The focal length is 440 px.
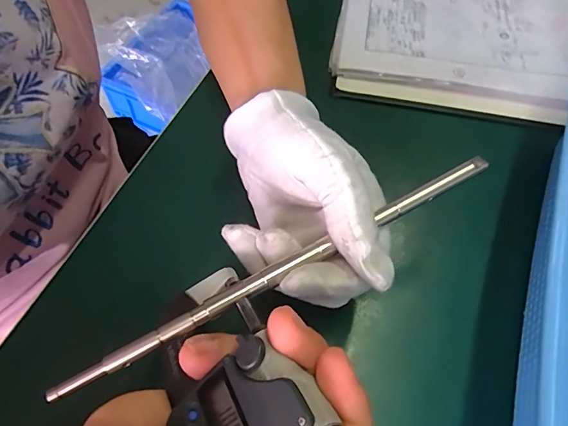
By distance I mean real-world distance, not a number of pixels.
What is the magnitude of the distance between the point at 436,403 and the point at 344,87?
0.217m

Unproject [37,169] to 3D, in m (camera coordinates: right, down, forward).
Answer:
(-0.151, -0.027, 0.269)

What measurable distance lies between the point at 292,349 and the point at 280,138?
0.328 ft

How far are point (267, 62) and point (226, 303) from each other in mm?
146

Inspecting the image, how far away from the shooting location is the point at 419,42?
33.5 centimetres

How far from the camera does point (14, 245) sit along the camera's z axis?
0.305 meters

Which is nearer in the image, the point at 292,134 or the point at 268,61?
the point at 292,134

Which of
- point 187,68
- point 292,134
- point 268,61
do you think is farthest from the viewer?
point 187,68

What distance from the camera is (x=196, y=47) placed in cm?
90.0

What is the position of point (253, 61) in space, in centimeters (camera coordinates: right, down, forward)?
(-1.8, -9.1, 26.4)

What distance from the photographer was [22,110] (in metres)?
0.252

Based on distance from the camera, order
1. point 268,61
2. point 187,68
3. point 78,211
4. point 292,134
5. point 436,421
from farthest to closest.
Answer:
point 187,68
point 78,211
point 268,61
point 436,421
point 292,134

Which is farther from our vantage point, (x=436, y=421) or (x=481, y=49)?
(x=481, y=49)

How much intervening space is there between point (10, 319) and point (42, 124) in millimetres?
174

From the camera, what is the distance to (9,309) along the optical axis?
13.36 inches

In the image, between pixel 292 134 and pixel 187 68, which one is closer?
pixel 292 134

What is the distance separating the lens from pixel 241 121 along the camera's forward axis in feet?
0.764

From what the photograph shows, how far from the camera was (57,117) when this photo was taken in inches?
10.65

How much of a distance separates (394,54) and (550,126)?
121 millimetres

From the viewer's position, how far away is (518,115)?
313mm

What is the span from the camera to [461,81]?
1.039 ft

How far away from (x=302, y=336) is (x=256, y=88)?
15.4 centimetres

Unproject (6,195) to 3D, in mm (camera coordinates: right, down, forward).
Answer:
(-159, -10, 252)
